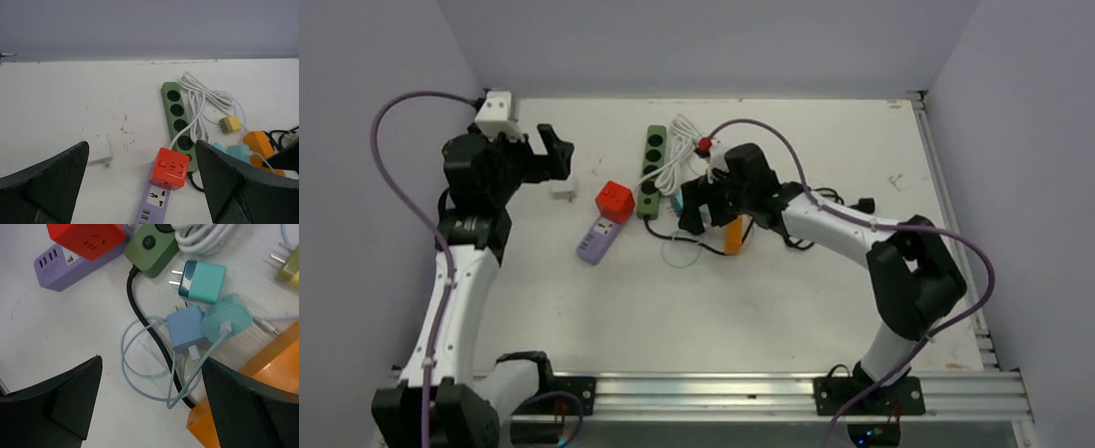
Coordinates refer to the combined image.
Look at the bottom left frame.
Input: Could you work out how far sideways the hand needs to shift to line up with the blue adapter seen at (187, 329) (cm)?
Output: Compared with the fingertips, the blue adapter seen at (187, 329) sits off to the side by 3.8 cm to the right.
Input: How far are the gripper fingertips from the orange strip seen at (276, 369) (cm)?
Output: The straight-line distance between the gripper tips and the orange strip seen at (276, 369) is 10.7 cm.
Input: How far is the blue adapter seen at (187, 329) in front of your fingers, counting only the gripper's forward direction (cm)?
Output: For the fingertips to be even with the blue adapter seen at (187, 329), the arm must advance 5.5 cm.
